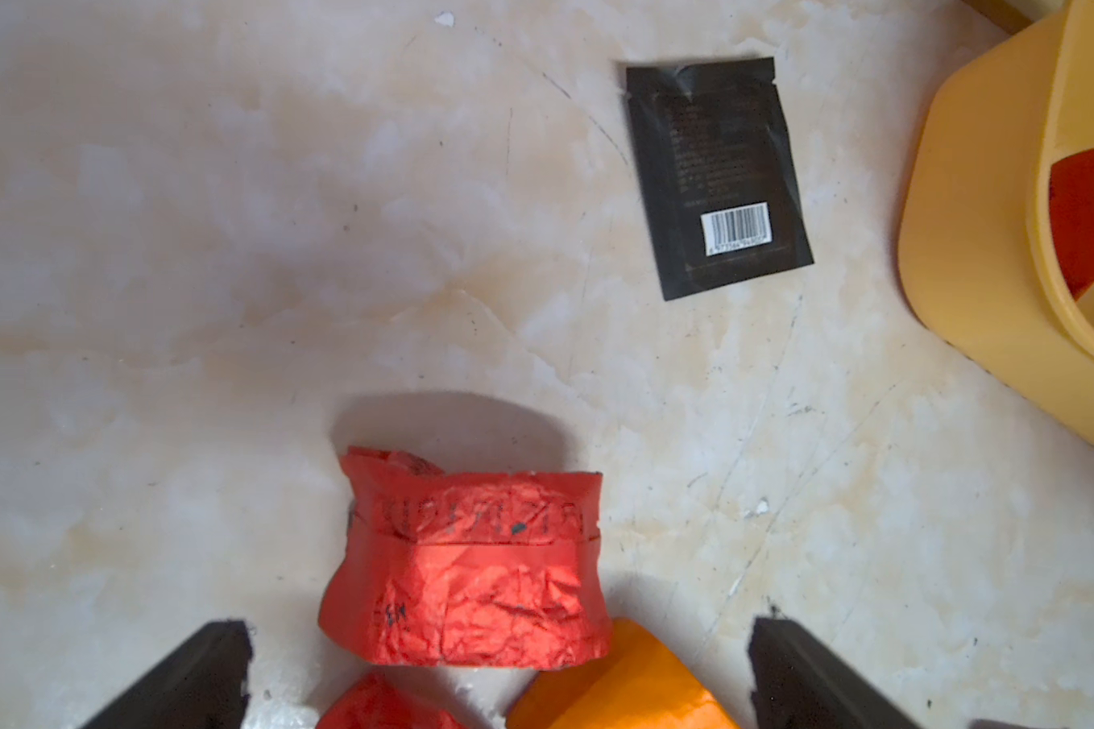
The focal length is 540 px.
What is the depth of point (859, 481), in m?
0.249
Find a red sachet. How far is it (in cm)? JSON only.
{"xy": [464, 581], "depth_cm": 15.8}
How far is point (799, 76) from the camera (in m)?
0.256
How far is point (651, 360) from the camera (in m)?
0.218
